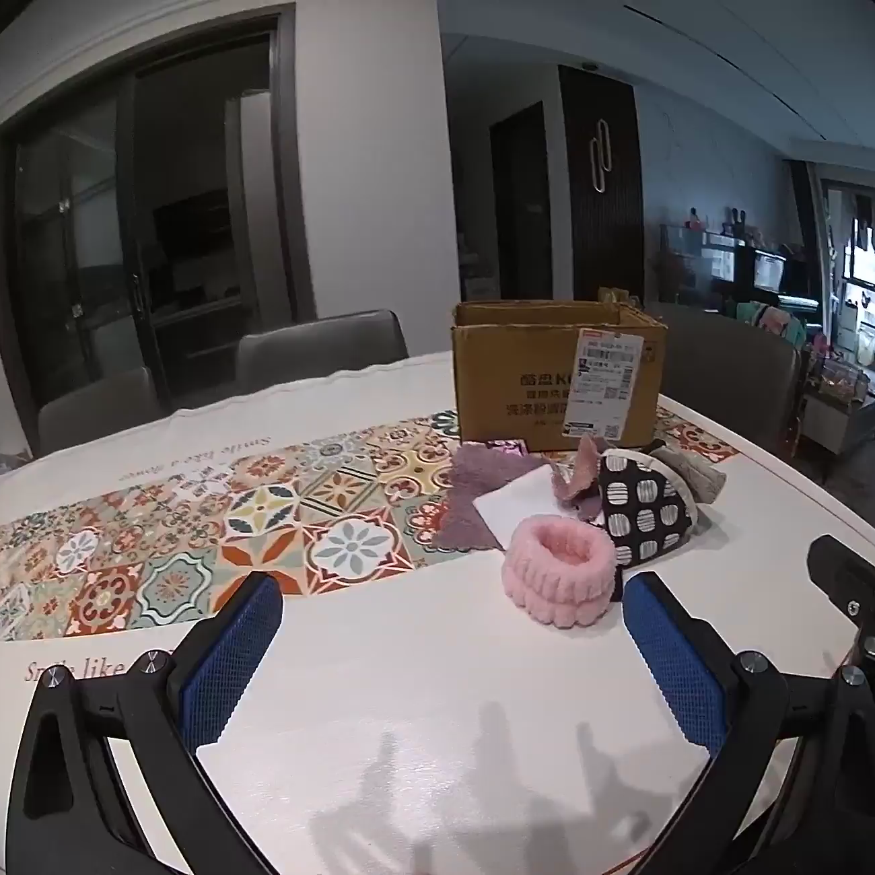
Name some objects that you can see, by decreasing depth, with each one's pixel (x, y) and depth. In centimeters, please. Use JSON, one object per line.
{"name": "gray chair", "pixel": [324, 347], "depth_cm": 81.7}
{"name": "gray chair", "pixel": [742, 377], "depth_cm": 52.5}
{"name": "cardboard box", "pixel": [513, 361], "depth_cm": 41.4}
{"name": "white paper", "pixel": [606, 364], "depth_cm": 41.2}
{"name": "purple cloth", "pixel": [476, 471], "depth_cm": 40.4}
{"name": "white paper", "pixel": [502, 509], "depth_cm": 36.7}
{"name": "black white patterned pouch", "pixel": [649, 509], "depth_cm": 29.8}
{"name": "gray cloth", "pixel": [705, 482], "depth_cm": 28.8}
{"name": "pink fluffy wristband", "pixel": [560, 569], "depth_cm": 24.9}

